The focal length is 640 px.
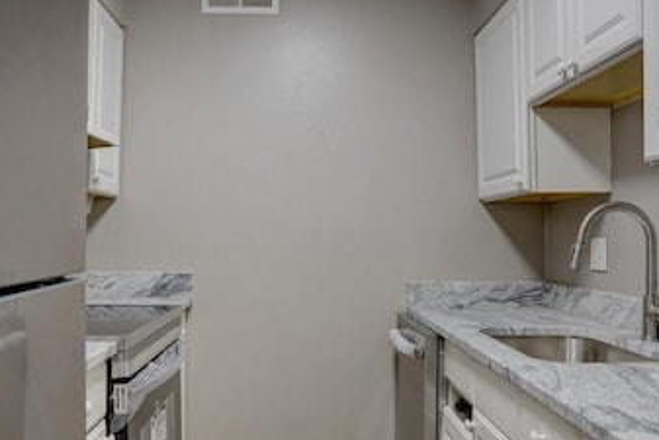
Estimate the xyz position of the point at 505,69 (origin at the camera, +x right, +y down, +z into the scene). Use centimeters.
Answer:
(71, -61, 261)

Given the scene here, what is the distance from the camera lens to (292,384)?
118 inches

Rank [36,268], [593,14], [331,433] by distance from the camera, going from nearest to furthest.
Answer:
1. [36,268]
2. [593,14]
3. [331,433]

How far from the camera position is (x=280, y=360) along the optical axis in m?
2.99

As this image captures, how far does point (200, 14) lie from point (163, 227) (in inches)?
39.9

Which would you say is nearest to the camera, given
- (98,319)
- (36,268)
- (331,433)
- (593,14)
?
(36,268)

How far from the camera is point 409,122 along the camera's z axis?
304 centimetres

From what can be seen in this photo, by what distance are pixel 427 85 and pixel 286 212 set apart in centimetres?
90

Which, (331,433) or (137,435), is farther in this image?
(331,433)

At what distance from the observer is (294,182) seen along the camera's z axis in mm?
3015

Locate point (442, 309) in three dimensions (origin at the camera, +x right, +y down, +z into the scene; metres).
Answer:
(0.50, 0.40, 2.81)

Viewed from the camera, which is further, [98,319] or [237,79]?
[237,79]

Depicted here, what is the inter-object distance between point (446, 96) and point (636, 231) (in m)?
1.19

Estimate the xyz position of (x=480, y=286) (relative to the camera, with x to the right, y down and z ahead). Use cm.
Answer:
(70, 31, 298)

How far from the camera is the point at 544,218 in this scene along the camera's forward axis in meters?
3.03

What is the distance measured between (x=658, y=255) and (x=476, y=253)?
1105 millimetres

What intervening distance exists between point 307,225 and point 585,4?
5.13ft

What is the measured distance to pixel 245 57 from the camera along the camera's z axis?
3.03 metres

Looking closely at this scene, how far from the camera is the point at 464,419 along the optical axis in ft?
6.57

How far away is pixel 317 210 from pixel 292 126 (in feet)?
1.36

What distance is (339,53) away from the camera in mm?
3041

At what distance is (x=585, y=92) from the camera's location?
2184mm
